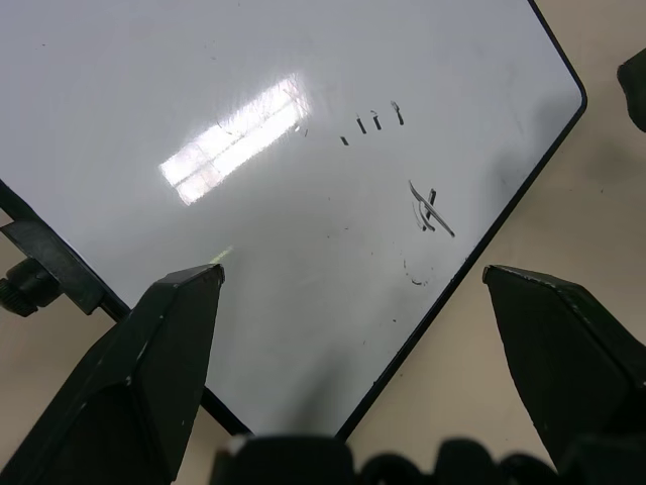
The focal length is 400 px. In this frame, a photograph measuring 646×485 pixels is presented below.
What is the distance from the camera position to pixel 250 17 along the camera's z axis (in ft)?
0.478

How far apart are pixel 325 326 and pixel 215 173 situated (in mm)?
66

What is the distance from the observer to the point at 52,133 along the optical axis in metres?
0.111

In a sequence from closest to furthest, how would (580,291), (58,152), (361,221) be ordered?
(580,291) < (58,152) < (361,221)

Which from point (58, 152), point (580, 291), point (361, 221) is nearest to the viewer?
point (580, 291)

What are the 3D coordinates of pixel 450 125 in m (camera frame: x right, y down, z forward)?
(0.060, -0.055, 0.186)

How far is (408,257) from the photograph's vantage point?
0.544 ft

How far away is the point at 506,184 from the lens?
7.78 inches

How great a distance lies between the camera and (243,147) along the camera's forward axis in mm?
139

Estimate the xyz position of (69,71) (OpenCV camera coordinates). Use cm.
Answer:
(-7.5, -5.1, 11.5)

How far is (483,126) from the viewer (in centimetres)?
19.5

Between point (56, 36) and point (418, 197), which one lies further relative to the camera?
point (418, 197)

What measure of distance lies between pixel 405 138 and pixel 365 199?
0.036 m

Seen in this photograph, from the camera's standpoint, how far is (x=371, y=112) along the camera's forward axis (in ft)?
0.546

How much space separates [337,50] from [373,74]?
0.061ft

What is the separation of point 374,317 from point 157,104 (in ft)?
0.352

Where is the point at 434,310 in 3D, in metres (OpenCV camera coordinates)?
(0.047, 0.028, 0.168)

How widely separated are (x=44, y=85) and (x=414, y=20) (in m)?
0.153

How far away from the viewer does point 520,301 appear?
0.089m

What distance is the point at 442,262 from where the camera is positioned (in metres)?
0.173

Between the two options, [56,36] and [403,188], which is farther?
[403,188]

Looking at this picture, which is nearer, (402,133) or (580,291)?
(580,291)

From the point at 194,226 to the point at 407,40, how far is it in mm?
130
